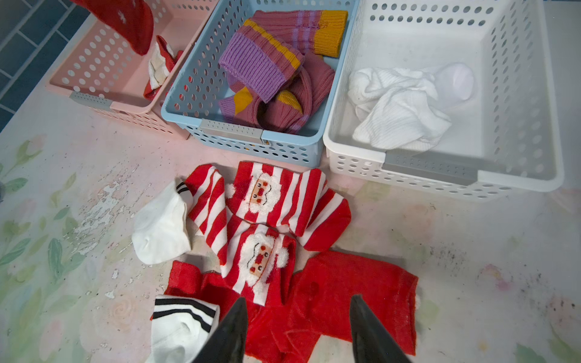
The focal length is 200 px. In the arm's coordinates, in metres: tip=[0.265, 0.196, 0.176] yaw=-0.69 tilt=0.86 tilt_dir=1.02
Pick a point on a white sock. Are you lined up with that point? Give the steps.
White sock: pixel (160, 238)
Spot straight below the gripper: (314, 288)
Offset right in the image ≈ -0.202 m
Offset up in the image ≈ 0.053 m
Image right, in the arm's axes = (cos(yaw), sin(yaw)) = (cos(-0.69), sin(-0.69)) = (0.771, -0.637)
Image up, in the arm's axes = (-sin(yaw), cos(yaw)) = (0.637, 0.771)
Move = offset right × image right + offset up × image up = -0.202 × (0.771, -0.637) + 0.053 × (0.637, 0.771) = (-0.122, 0.170) m
Goal = tip + move = (0.265, 0.196) + (-0.122, 0.170) = (0.143, 0.366) m
Distance to move = √((-0.122)² + 0.170²) = 0.209 m
Lined up (within 0.02 m)? 0.209 ≥ 0.02, so no
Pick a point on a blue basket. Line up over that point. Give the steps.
Blue basket: pixel (190, 109)
Spot straight below the gripper: (314, 288)
Offset right in the image ≈ -0.172 m
Offset up in the image ≈ 0.224 m
Image right, in the arm's axes = (cos(yaw), sin(yaw)) = (cos(-0.69), sin(-0.69)) = (0.771, -0.637)
Image up, in the arm's axes = (-sin(yaw), cos(yaw)) = (0.637, 0.771)
Move = offset right × image right + offset up × image up = -0.172 × (0.771, -0.637) + 0.224 × (0.637, 0.771) = (0.010, 0.282) m
Goal = tip + move = (0.265, 0.196) + (0.010, 0.282) = (0.275, 0.478) m
Distance to move = √(0.010² + 0.282²) = 0.282 m
Lined up before the move (within 0.02 m)? 0.282 ≥ 0.02, so no
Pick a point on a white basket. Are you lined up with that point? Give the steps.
White basket: pixel (497, 153)
Spot straight below the gripper: (314, 288)
Offset right in the image ≈ 0.231 m
Offset up in the image ≈ 0.146 m
Image right, in the arm's axes = (cos(yaw), sin(yaw)) = (cos(-0.69), sin(-0.69)) = (0.771, -0.637)
Image up, in the arm's axes = (-sin(yaw), cos(yaw)) = (0.637, 0.771)
Move = offset right × image right + offset up × image up = 0.231 × (0.771, -0.637) + 0.146 × (0.637, 0.771) = (0.271, -0.035) m
Goal = tip + move = (0.265, 0.196) + (0.271, -0.035) = (0.536, 0.161) m
Distance to move = √(0.271² + (-0.035)²) = 0.273 m
Lined up (within 0.02 m)? 0.273 ≥ 0.02, so no
